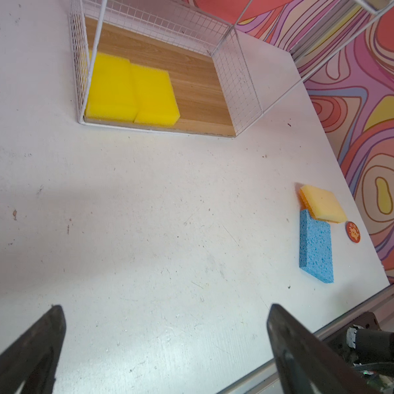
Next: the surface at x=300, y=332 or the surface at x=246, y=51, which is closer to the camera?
The surface at x=300, y=332.

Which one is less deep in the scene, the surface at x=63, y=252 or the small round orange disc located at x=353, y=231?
The surface at x=63, y=252.

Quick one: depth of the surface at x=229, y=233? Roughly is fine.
About 38 cm.

